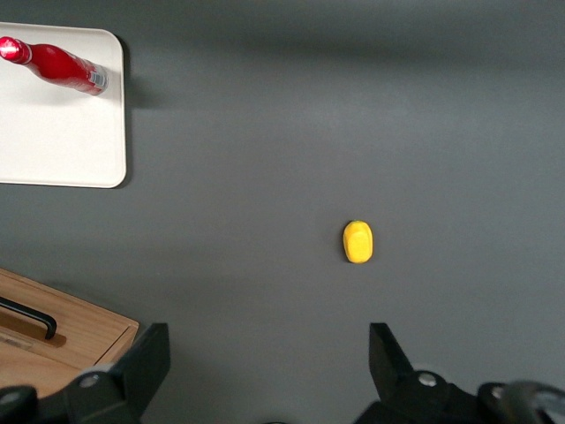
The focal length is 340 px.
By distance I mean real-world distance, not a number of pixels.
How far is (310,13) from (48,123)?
0.494 m

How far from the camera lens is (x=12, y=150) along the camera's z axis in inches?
23.65

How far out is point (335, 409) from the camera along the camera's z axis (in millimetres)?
719

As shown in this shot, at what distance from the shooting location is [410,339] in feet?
2.280

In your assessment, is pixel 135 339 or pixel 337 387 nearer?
pixel 135 339

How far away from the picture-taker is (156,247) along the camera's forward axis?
64.1cm

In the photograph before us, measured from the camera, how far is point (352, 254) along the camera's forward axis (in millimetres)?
619

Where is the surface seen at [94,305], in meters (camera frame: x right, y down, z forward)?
(-0.373, 0.181, 0.657)

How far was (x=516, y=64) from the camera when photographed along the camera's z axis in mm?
603

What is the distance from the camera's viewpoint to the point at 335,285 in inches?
26.28

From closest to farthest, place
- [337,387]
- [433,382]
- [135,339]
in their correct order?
[433,382]
[135,339]
[337,387]

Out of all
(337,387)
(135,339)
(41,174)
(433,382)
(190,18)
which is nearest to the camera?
(433,382)

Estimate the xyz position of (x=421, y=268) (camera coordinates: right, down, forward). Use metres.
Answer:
(0.265, 0.109, 0.667)

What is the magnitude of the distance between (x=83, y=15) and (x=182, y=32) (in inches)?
6.53

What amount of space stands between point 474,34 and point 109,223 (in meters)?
0.740

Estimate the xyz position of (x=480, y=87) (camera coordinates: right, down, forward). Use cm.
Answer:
(35.0, -22.6, 60.8)

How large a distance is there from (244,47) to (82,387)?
23.25 inches

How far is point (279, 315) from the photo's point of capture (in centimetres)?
67.5

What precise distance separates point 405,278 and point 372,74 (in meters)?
0.390

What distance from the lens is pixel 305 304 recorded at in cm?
67.2

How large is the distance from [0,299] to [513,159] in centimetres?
90.6

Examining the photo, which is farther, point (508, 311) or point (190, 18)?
point (508, 311)
